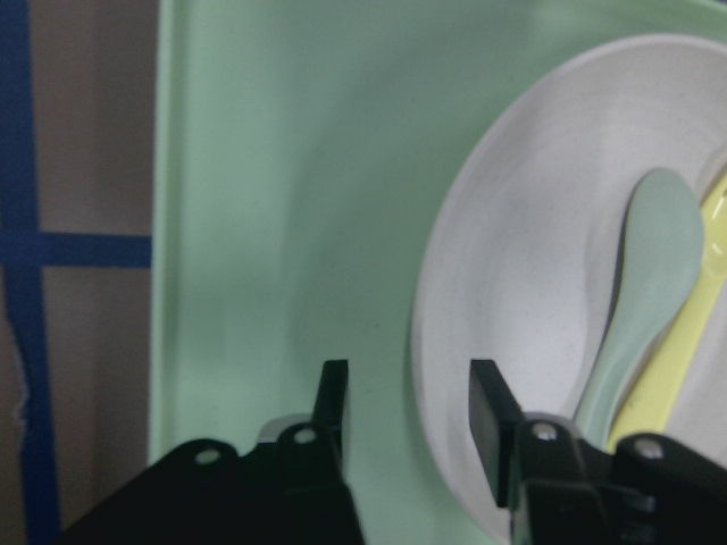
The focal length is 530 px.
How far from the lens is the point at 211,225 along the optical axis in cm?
17.9

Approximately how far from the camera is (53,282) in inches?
6.72

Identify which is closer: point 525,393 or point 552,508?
point 552,508

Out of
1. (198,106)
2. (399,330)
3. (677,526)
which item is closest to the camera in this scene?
(677,526)

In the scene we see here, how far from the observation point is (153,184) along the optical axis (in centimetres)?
17.3

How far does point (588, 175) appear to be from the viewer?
8.16 inches

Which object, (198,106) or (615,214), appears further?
(615,214)

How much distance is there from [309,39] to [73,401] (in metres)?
0.145

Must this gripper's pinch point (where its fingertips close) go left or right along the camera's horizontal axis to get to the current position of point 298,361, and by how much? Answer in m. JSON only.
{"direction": "left", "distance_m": 0.039}

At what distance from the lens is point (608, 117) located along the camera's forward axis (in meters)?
0.200

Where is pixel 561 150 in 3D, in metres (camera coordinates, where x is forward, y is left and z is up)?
(0.199, -0.071, 0.045)

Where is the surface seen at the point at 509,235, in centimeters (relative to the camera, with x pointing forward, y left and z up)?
(20.1, -5.2, 1.3)

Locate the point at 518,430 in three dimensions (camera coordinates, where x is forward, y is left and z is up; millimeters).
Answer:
(112, -31, -34)

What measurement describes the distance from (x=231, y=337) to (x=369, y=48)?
4.40 inches

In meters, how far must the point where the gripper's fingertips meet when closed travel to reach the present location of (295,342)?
0.053

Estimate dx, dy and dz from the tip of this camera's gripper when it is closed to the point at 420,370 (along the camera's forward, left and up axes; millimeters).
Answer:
(41, -7, 1)

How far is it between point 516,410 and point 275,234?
4.00 inches

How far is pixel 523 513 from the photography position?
0.304 feet

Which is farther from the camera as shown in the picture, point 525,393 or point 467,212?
point 525,393

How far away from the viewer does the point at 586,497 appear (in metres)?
0.089

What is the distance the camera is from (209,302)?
18.2 cm

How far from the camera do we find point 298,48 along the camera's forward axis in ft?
0.585

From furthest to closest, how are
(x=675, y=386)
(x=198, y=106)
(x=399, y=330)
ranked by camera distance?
(x=675, y=386)
(x=399, y=330)
(x=198, y=106)

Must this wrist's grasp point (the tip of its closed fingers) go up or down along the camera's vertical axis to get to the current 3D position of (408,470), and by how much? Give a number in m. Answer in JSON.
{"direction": "down", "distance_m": 0.040}

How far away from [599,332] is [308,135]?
14.3cm

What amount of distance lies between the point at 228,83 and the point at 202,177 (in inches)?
1.26

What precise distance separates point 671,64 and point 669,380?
0.131m
